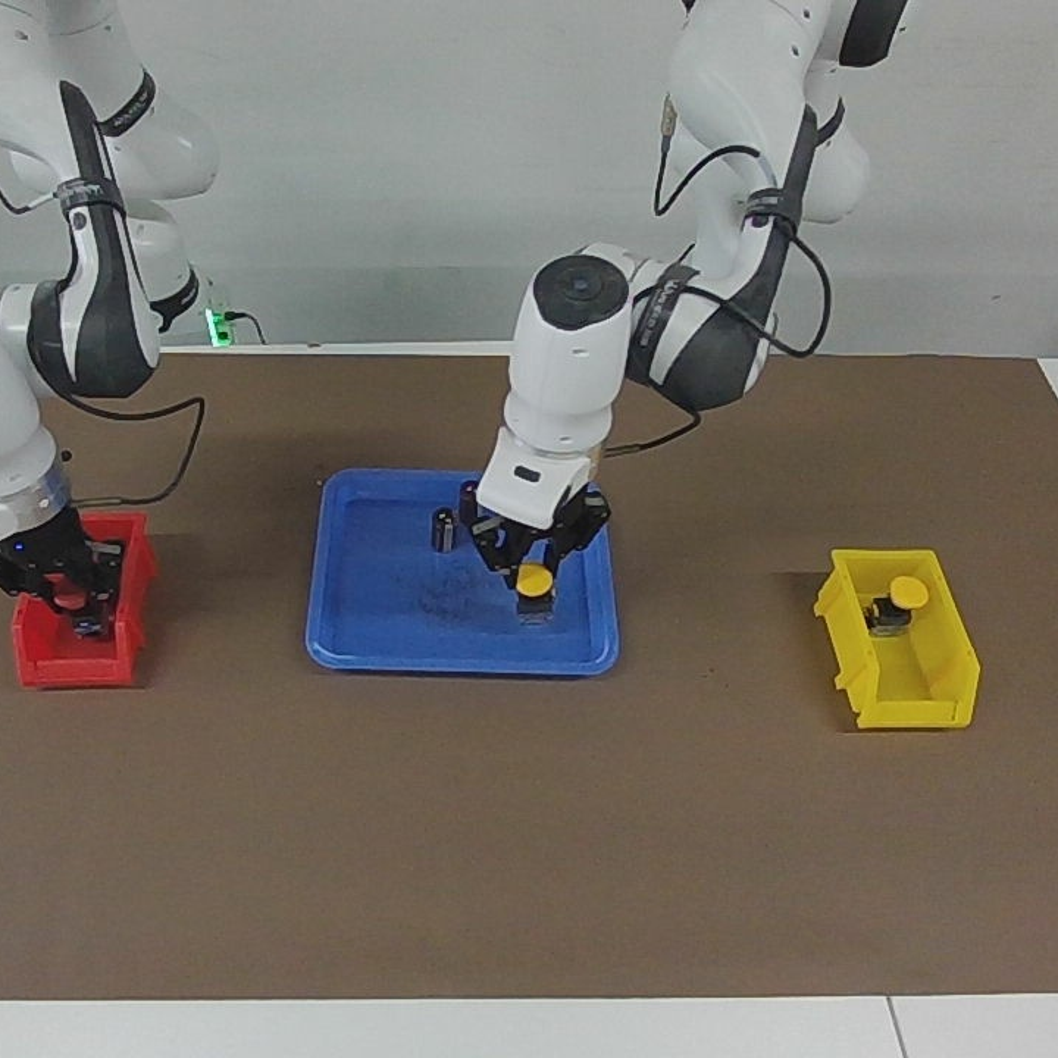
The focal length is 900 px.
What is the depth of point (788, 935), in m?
0.815
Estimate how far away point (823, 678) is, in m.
0.965
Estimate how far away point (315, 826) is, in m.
0.868
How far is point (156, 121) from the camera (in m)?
1.062
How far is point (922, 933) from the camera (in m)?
0.821
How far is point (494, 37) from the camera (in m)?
1.506
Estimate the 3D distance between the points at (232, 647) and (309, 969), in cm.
33.6
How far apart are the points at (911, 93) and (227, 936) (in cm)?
175.5
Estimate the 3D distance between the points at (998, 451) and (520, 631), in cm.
69.2
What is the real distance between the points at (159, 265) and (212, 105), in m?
0.530
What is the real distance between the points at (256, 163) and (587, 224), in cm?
66.0
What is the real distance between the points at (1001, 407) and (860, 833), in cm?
67.5
